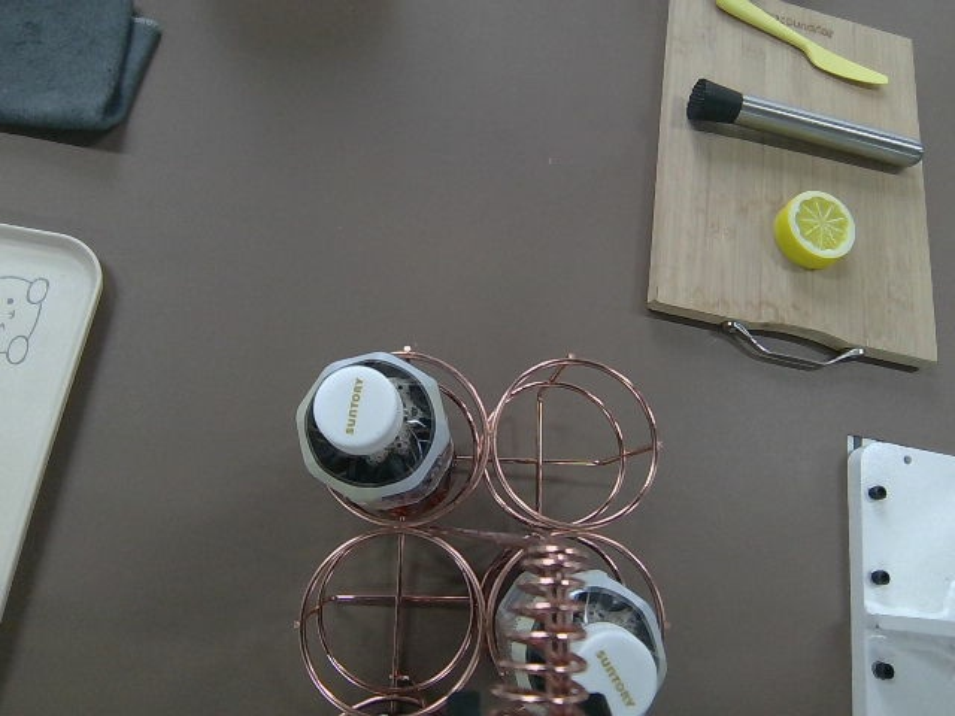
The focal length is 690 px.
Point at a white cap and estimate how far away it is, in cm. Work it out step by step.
Position in the image: (355, 409)
Endpoints: (330, 376), (387, 444)
Size in the image = sqrt((387 - 330)**2 + (444 - 376)**2) = 89 px
Actual size ~ 3.6 cm
Distance = focal length * actual size / size in the image = 690 * 3.6 / 89 = 27.9 cm
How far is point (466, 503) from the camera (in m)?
0.465
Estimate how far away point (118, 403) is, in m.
0.444
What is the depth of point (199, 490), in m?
0.438
